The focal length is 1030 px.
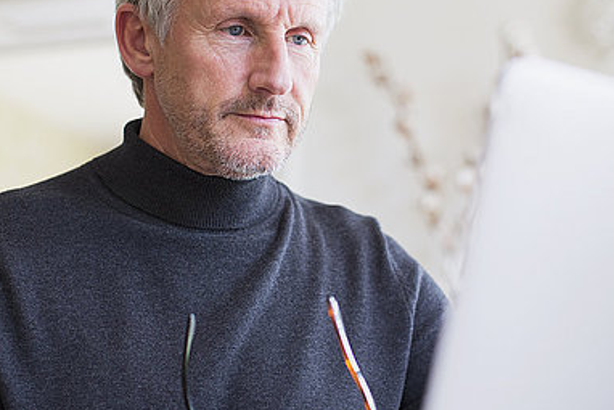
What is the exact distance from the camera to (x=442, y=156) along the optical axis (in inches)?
107

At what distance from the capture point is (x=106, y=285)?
1347mm

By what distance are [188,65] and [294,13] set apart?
17 cm

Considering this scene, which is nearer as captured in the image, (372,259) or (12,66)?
(372,259)

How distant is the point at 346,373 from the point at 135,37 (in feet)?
1.93

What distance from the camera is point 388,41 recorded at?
279cm

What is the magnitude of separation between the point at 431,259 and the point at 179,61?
4.39 ft

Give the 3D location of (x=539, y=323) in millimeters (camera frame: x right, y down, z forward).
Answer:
(130, 67, 573)

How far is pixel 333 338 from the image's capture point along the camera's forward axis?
1397 millimetres

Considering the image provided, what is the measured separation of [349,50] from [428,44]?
222 mm

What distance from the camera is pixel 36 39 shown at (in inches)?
131

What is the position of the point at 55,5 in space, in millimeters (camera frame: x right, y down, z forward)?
(-766, -608, 3172)

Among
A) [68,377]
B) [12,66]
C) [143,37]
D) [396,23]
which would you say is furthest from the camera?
[12,66]

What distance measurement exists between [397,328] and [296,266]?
167mm

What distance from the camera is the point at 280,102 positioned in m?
1.43

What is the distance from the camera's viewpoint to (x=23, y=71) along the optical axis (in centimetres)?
373

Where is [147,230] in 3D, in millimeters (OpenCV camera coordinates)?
(-213, 34, 1388)

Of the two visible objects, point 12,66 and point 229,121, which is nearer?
point 229,121

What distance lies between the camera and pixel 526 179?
21.8 inches

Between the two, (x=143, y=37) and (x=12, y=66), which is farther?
(x=12, y=66)

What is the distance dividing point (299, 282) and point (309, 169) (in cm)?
144

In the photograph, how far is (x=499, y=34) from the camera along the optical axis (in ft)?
8.78

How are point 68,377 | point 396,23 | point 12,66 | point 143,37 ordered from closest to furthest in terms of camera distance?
point 68,377 < point 143,37 < point 396,23 < point 12,66
